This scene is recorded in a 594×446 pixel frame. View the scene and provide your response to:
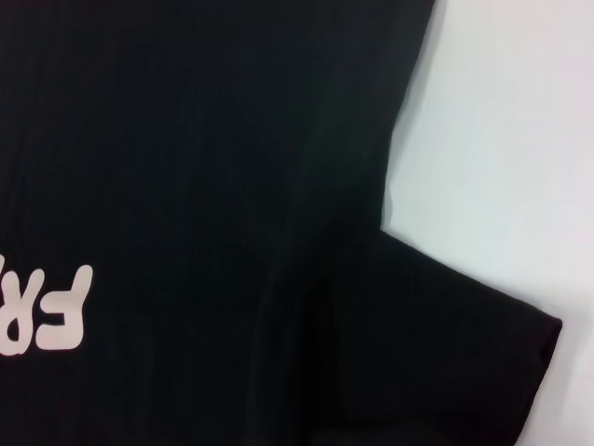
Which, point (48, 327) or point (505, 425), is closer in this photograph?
point (505, 425)

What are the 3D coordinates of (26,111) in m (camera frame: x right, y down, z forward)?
(-0.184, -0.076, 0.391)

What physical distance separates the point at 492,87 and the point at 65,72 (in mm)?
281

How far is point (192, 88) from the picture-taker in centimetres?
32.9

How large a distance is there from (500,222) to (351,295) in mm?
69

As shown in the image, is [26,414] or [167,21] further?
[167,21]

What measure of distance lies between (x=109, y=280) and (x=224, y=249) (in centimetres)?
7.3

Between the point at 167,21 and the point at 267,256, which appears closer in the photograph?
the point at 267,256

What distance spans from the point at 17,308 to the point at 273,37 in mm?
213

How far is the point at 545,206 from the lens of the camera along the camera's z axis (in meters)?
0.224

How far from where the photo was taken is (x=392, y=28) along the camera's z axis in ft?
0.927

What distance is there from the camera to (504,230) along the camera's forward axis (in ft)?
0.747

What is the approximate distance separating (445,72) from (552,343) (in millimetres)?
130

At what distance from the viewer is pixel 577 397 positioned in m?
0.198

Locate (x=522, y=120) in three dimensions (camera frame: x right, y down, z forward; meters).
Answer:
(0.095, -0.043, 0.240)

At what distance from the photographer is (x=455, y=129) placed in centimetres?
25.2

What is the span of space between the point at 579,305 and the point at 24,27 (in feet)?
1.363

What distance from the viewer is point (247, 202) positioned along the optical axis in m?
0.285

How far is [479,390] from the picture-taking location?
0.693 ft

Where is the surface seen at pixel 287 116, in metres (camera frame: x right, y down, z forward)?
(-0.005, -0.055, 0.292)

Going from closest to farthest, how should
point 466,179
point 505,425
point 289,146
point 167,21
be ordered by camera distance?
point 505,425
point 466,179
point 289,146
point 167,21

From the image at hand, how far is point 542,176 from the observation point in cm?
22.9

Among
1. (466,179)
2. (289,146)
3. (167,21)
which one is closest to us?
(466,179)
